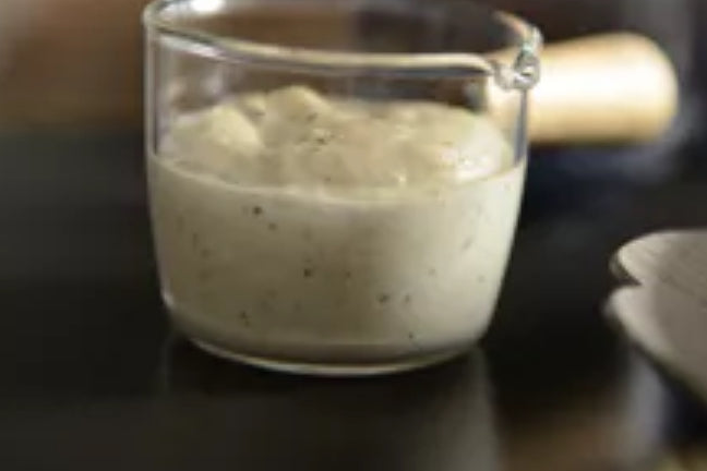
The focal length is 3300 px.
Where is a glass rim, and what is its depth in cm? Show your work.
Pixel: (289, 56)
Edges: (142, 13), (538, 49)
Apparent size = √((538 − 142)² + (49 − 13)²) = 398 px
Real size ≈ 7.1 cm
Distance = focal length × real size / apparent size = 3300 × 7.1 / 398 = 58.9 cm
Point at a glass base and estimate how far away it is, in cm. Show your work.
Pixel: (333, 367)
Edges: (187, 337), (468, 350)
Apparent size = √((468 − 187)² + (350 − 337)²) = 281 px
Real size ≈ 4.8 cm
Distance = focal length × real size / apparent size = 3300 × 4.8 / 281 = 56.4 cm
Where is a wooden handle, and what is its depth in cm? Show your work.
Pixel: (602, 92)
Edges: (530, 104), (675, 80)
Apparent size = √((675 − 530)² + (104 − 80)²) = 147 px
Real size ≈ 3.1 cm
Distance = focal length × real size / apparent size = 3300 × 3.1 / 147 = 69.6 cm
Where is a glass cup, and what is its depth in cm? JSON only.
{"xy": [333, 172], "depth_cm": 55.8}
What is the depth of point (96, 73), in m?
0.854
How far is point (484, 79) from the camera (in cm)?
58.0
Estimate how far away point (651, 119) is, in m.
0.693
